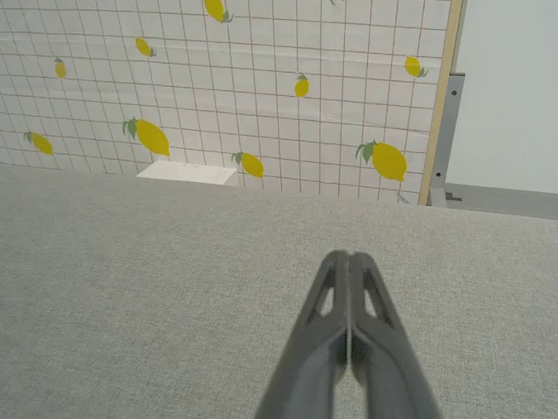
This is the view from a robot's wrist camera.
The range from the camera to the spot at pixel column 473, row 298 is 29.0 cm.
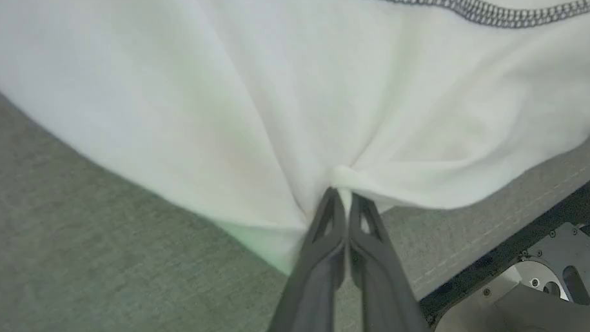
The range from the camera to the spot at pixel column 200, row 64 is 10.0 cm.
